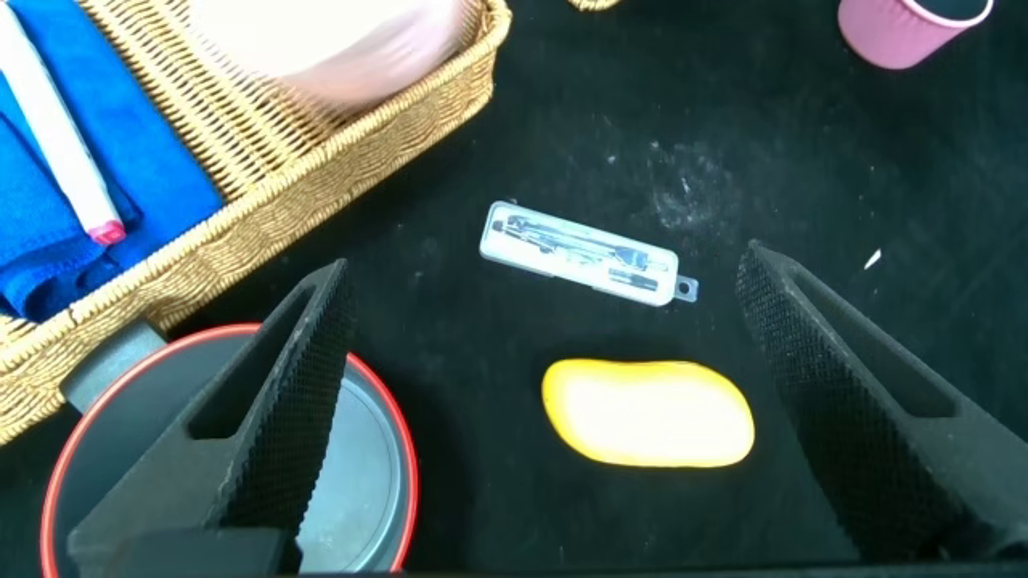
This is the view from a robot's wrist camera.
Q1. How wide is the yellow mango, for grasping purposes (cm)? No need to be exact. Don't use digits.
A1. Five centimetres

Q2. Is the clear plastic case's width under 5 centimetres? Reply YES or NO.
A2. YES

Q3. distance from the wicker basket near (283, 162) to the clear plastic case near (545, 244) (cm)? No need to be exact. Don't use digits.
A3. Seventeen centimetres

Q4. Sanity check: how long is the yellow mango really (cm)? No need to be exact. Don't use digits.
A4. Eleven centimetres

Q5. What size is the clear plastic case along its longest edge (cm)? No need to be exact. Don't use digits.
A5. Fifteen centimetres

